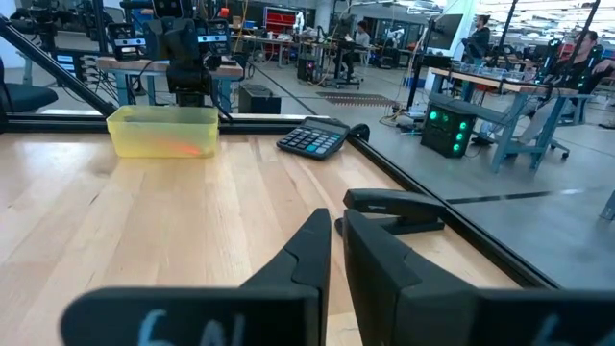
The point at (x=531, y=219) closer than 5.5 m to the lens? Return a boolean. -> true
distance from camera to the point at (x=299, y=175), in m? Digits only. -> 0.55
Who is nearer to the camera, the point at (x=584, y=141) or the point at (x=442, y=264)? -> point at (x=442, y=264)
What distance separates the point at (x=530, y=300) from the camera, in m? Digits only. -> 0.03
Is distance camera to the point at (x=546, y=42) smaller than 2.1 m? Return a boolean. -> false
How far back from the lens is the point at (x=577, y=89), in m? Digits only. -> 2.89
